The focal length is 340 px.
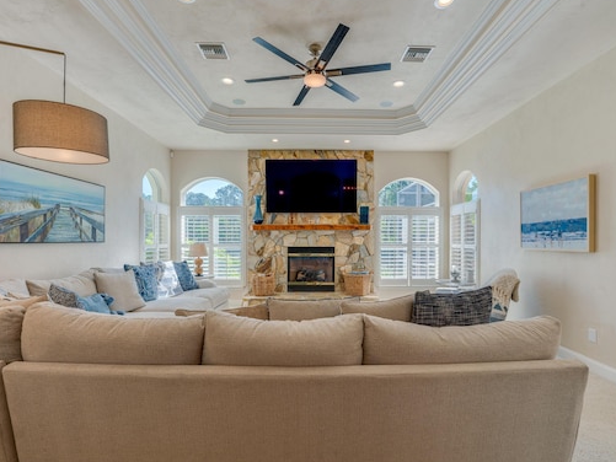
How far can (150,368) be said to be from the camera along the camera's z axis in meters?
1.51

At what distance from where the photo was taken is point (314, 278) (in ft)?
21.5

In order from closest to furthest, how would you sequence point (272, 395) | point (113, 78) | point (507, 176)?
point (272, 395) < point (113, 78) < point (507, 176)

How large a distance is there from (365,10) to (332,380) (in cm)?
298

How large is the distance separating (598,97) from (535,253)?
1726mm

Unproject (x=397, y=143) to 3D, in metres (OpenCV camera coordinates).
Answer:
(1.58, -1.53, 6.04)

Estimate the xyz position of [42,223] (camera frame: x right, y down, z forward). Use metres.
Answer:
(-2.60, -0.07, 3.42)

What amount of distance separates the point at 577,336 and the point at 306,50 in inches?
159

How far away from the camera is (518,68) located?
3.38 m

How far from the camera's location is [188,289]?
5122 millimetres

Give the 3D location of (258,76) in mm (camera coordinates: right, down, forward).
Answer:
(-587, -1850, 4213)

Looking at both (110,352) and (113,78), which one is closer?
(110,352)

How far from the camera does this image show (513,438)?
1.52 m

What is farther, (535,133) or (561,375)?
(535,133)

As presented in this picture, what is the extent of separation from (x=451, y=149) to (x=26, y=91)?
6158mm

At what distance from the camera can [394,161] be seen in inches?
261

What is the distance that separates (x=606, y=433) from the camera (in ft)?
7.17

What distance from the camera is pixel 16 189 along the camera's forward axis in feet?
10.4

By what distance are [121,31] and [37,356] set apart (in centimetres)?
268

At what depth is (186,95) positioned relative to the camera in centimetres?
435

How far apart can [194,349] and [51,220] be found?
295 cm

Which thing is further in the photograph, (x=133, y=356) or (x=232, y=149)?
(x=232, y=149)

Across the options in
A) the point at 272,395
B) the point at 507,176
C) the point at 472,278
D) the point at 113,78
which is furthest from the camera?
the point at 472,278
